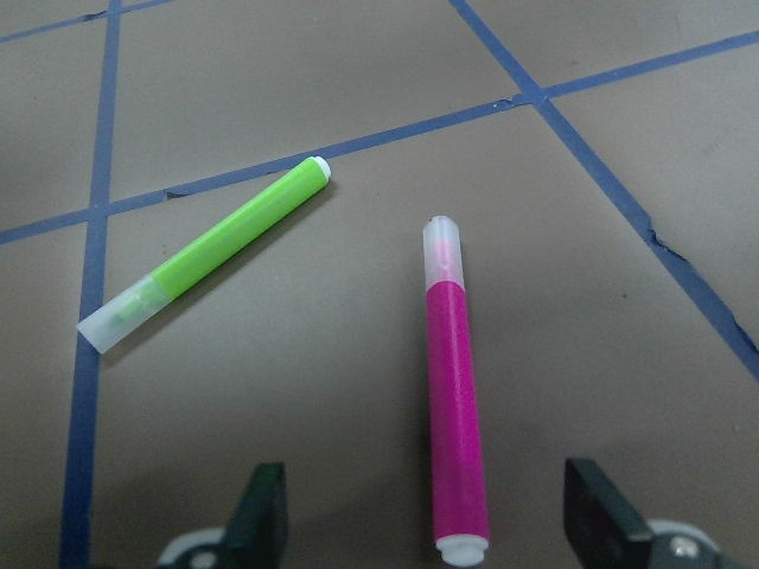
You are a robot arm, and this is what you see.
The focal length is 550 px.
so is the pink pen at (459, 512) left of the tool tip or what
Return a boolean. False
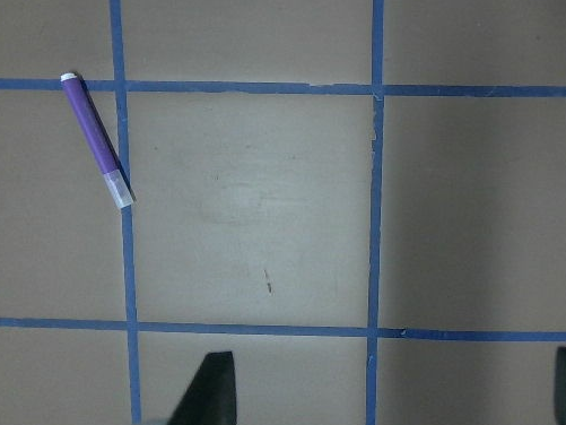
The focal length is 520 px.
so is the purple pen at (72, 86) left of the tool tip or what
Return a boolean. True
